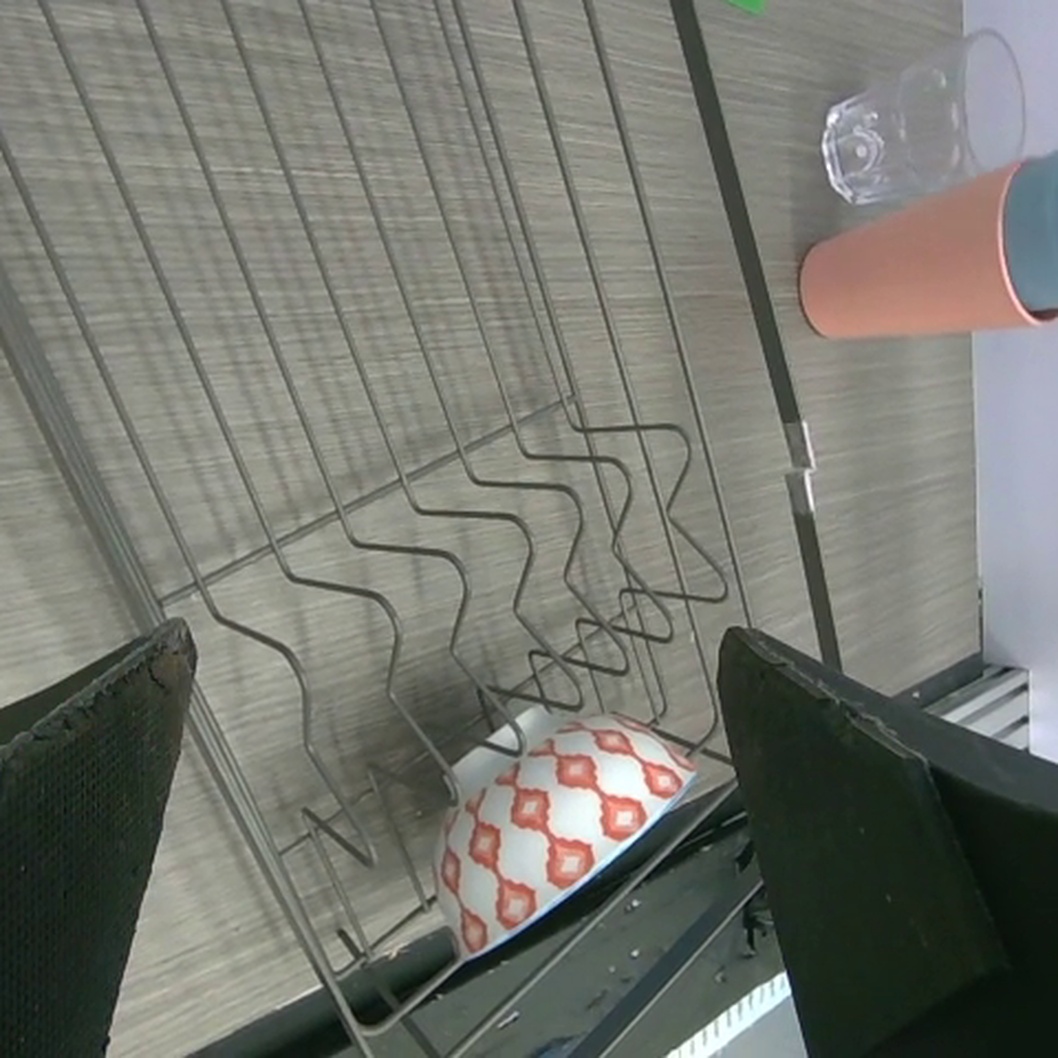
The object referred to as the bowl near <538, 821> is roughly 9.4 centimeters long.
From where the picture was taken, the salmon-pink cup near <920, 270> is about 46.5 centimeters away.
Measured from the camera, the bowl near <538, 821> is 29.0 centimeters away.
